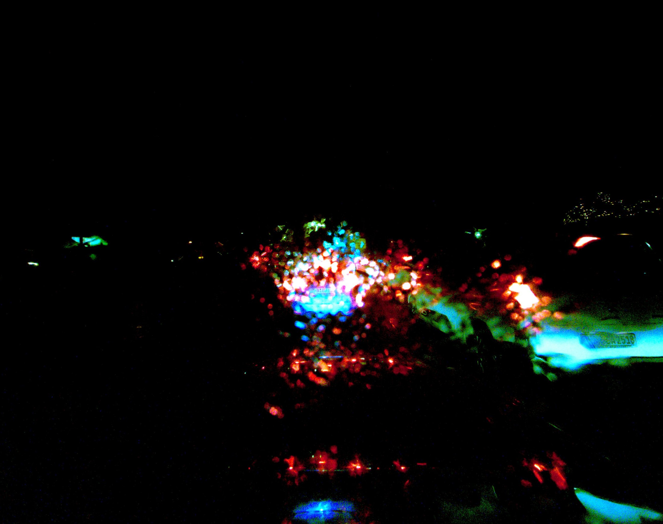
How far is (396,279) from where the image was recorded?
32.5 feet

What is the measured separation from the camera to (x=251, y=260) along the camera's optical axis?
31.7 m

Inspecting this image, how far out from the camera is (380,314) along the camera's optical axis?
23.5 feet

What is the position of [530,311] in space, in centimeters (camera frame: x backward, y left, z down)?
(-265, -207, 53)

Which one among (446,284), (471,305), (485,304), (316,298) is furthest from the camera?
(316,298)

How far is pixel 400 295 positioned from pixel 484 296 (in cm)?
670

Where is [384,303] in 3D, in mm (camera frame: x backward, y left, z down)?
(-8881, -1746, 1533)

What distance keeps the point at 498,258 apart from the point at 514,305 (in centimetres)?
60

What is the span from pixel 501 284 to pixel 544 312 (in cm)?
46

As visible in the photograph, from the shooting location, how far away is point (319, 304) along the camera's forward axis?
5.67 m

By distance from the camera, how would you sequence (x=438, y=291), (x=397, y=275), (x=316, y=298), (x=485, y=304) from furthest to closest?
1. (x=397, y=275)
2. (x=316, y=298)
3. (x=438, y=291)
4. (x=485, y=304)

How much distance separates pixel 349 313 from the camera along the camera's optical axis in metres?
5.65

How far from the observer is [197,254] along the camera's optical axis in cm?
1850

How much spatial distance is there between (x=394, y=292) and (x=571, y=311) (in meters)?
7.42

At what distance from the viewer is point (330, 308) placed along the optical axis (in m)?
5.63

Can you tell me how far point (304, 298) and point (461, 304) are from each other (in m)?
3.35

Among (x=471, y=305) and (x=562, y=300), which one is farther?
(x=471, y=305)

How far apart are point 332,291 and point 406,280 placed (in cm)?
502

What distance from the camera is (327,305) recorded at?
5.63 m

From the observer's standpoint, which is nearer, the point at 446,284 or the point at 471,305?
the point at 471,305

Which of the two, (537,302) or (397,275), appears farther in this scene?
(397,275)

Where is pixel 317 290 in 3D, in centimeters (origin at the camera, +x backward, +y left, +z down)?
(-569, 44, 67)

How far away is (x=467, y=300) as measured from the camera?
351 cm
